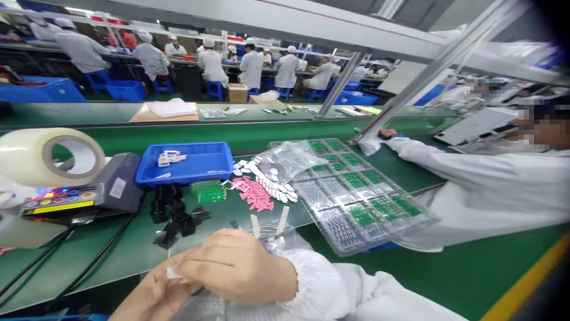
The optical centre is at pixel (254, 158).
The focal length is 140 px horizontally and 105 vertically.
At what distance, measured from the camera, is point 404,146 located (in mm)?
705

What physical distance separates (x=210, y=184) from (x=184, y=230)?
0.155 meters

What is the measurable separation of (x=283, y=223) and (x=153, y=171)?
1.418 feet

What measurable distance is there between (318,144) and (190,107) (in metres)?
0.830

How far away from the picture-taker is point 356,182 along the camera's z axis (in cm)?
52.6

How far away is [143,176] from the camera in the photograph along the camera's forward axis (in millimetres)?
377

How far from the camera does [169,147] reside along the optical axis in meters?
0.478

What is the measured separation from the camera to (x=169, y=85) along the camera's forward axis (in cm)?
300.9

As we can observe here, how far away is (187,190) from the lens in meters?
0.406

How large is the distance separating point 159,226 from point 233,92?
3.457 m

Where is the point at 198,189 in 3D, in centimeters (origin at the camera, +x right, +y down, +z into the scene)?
(-16.2, 12.0, 40.5)

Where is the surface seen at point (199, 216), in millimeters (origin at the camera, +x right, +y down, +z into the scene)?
(-138, 194, 351)

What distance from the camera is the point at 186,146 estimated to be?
49.8cm

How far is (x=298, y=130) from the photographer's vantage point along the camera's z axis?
3.300 feet

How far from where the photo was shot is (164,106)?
853 millimetres

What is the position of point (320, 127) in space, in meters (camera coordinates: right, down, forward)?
(0.497, -0.308, 1.037)
